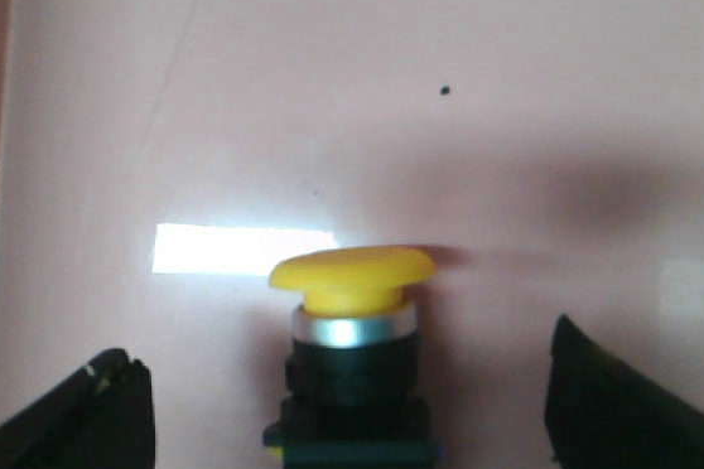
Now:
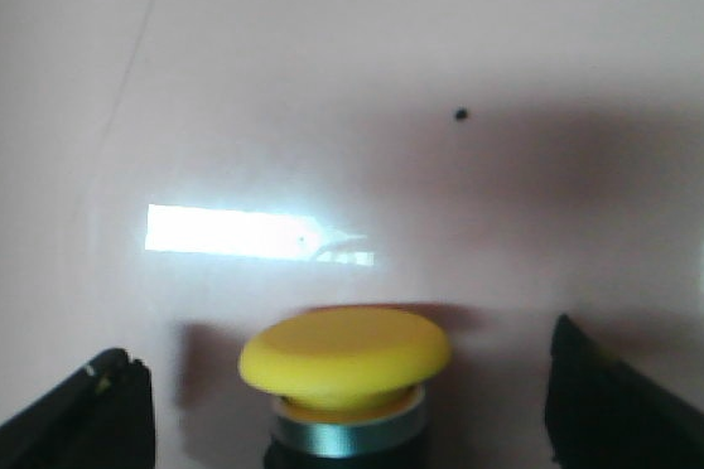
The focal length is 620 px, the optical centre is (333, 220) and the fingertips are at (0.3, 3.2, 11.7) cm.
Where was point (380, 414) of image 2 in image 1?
[381, 313]
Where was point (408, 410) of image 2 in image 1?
[402, 312]
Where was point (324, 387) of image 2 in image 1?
[335, 290]
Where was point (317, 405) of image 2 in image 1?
[329, 308]
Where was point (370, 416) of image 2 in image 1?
[372, 314]
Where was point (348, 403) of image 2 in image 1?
[355, 304]
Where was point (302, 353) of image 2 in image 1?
[317, 265]
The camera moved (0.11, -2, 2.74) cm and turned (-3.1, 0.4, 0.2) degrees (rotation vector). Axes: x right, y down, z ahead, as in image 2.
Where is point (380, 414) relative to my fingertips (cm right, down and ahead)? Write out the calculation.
Same point in image 1: (381, 313)
Lens distortion: small
Without the rotation = (381, 313) rotated by (3.1, -0.4, -0.2) degrees = (377, 279)
Shift in y = 279 - 414 = -135 px
Pixels from centre = 279 - 220 = 59 px
Depth = (focal length * move down - pixels from centre * move ahead) / shift = (620 * (-2) - 59 * 2.74) / (-135) = (-1240 - 161.66) / (-135) = -1401.66 / (-135) = 10.4 cm
Right of the camera = (x - centre x) * depth / focal length = (380 - 333) * 10.4 / 620 = 0.8 cm
Down from the camera = (y - centre y) * depth / focal length = (414 - 220) * 10.4 / 620 = 3.3 cm
Offset = (right, down, depth) - fingertips = (0.8, 3.3, 10.4) - (0.3, 3.2, 11.7) = (0.5, 0.1, -1.3) cm
Between the fingers? yes
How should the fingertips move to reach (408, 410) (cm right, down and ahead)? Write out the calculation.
Same point in image 1: (402, 312)
Lens distortion: small
Without the rotation = (402, 312) rotated by (3.1, -0.4, -0.2) degrees = (397, 278)
Shift in y = 278 - 410 = -132 px
Pixels from centre = 278 - 220 = 58 px
Depth = (focal length * move down - pixels from centre * move ahead) / shift = (620 * (-2) - 58 * 2.74) / (-132) = (-1240 - 158.92) / (-132) = -1398.92 / (-132) = 10.6 cm
Right of the camera = (x - centre x) * depth / focal length = (408 - 333) * 10.6 / 620 = 1.3 cm
Down from the camera = (y - centre y) * depth / focal length = (410 - 220) * 10.6 / 620 = 3.2 cm
Offset = (right, down, depth) - fingertips = (1.3, 3.2, 10.6) - (0.3, 3.2, 11.7) = (1.0, 0.0, -1.1) cm
Between the fingers? yes
